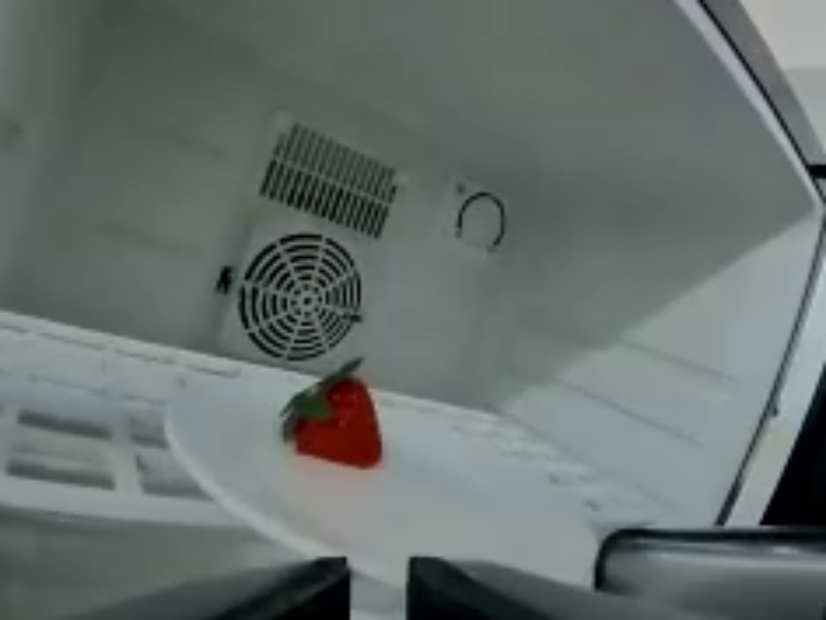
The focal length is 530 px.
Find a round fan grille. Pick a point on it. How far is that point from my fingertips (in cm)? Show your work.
Where the fingertips would meet: pixel (414, 550), depth ≈ 11.0 cm
Round fan grille: pixel (299, 288), depth ≈ 31.3 cm
Forward = object depth - fingertip depth = 31.3 - 11.0 = 20.3 cm
Right of the fingertips ≈ -5.5 cm
Down from the fingertips ≈ -6.4 cm
Distance = √(forward² + right² + down²) = √(20.3² + (-5.5)² + (-6.4)²) = 22.0 cm
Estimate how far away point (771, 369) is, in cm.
24.7
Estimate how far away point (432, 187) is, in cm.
35.5
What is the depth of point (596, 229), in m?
0.35
